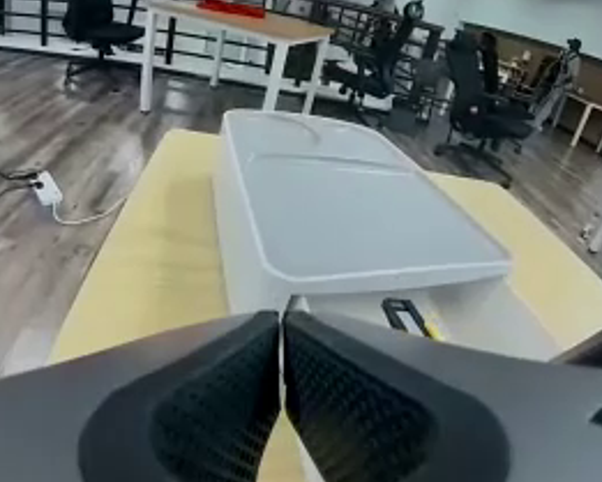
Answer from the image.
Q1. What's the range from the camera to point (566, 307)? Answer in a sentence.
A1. Point (566, 307) sits 36 cm from the camera.

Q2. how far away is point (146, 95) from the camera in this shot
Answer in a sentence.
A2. From the viewpoint of this photo, point (146, 95) is 193 cm away.

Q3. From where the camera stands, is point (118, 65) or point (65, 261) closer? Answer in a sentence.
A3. Comparing how far point (118, 65) and point (65, 261) are from the camera, the nearer is point (65, 261).

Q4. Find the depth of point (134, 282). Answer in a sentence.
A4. The estimated depth of point (134, 282) from the camera is 27 cm.

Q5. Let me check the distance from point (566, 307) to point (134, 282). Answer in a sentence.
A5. From point (566, 307) to point (134, 282) it is 44 cm.

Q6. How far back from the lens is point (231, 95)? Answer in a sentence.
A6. From the viewpoint of this photo, point (231, 95) is 261 cm away.

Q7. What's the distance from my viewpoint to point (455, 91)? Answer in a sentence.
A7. Along the camera's viewing axis, point (455, 91) is 235 cm out.

